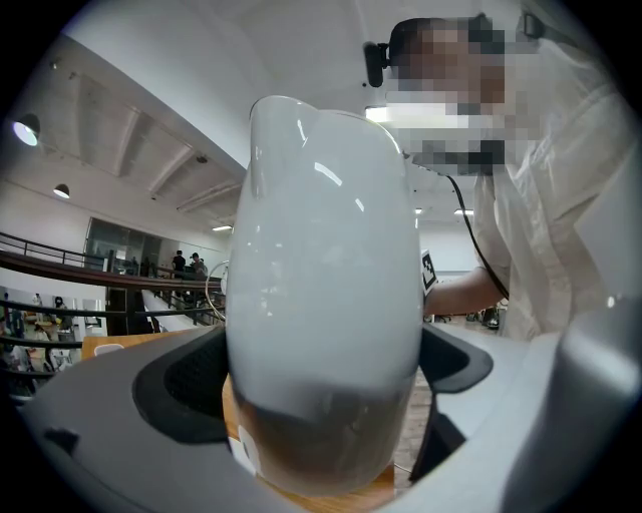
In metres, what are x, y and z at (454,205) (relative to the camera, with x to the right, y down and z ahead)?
(4.087, -1.545, 3.686)

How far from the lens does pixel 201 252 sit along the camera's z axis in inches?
212.61

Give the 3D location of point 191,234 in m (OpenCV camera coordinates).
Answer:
(-5.428, -0.855, 5.058)

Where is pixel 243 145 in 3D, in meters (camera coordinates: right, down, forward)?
(-0.855, -1.184, 1.305)

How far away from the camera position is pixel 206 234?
5613mm

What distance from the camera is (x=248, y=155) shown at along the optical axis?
1384 mm

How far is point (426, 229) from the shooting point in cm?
442.7

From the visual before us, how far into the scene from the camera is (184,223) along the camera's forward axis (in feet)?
15.734

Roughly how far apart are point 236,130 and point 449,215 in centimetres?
609.0

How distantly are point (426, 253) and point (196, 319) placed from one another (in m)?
3.765

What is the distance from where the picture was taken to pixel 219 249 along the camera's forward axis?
19.928 ft

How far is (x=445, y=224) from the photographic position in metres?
4.279

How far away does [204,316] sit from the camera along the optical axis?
9.441 ft

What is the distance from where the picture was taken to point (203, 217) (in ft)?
17.843
